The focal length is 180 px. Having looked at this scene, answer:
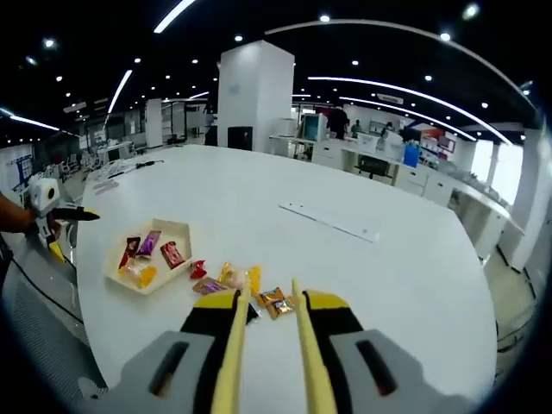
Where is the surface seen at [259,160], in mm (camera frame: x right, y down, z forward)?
(-80, -304, 1050)

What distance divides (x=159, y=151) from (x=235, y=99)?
1.93 m

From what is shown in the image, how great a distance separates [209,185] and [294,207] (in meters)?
0.35

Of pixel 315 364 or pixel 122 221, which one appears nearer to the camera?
pixel 315 364

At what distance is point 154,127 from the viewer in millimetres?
4892

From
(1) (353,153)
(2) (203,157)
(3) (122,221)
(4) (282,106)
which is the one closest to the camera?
(3) (122,221)

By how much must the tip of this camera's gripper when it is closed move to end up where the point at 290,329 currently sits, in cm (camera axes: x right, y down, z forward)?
(1.3, 10.9, 8.5)

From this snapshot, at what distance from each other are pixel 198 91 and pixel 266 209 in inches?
272.51

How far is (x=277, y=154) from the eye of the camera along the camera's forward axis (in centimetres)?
328.8

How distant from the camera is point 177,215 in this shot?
46.5cm

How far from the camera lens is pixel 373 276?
29.9cm

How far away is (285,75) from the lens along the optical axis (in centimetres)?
269.4

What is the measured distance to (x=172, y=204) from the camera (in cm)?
51.7

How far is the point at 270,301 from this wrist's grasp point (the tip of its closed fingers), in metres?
0.14

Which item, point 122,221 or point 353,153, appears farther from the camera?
point 353,153

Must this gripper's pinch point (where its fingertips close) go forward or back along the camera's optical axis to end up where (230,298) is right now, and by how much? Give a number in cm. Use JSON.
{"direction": "back", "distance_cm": 3.9}

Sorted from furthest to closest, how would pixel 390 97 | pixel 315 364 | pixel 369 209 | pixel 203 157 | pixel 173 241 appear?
pixel 390 97
pixel 203 157
pixel 369 209
pixel 173 241
pixel 315 364

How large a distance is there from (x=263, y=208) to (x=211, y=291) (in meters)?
0.32

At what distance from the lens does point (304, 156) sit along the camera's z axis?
11.761ft

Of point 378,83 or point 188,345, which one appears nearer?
point 188,345

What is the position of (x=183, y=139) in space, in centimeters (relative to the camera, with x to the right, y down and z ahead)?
(-342.8, -278.7, 596.9)

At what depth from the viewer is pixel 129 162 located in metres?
1.08

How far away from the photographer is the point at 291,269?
32.1 centimetres

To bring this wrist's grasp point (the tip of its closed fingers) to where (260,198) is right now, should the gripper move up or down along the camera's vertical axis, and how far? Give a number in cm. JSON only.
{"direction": "up", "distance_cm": 9.7}

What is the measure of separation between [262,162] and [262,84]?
89.95 inches

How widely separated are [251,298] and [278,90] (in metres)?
3.39

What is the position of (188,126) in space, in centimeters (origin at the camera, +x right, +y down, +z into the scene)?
(-318.1, -323.6, 579.1)
